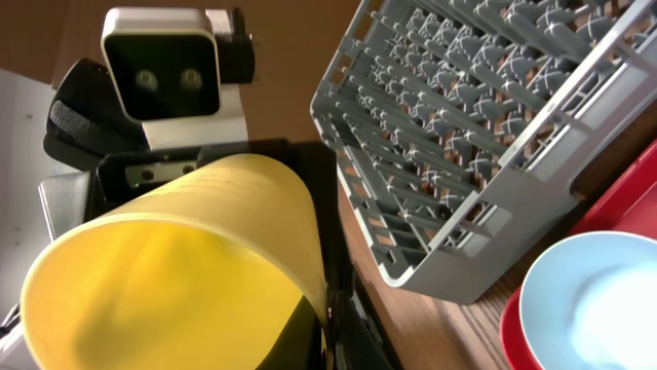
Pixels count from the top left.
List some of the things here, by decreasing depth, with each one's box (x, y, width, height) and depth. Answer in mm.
gray dish rack: [310, 0, 347, 303]; 415 mm
light blue bowl: [519, 231, 138, 139]; 269 mm
red plate: [499, 141, 158, 229]; 262 mm

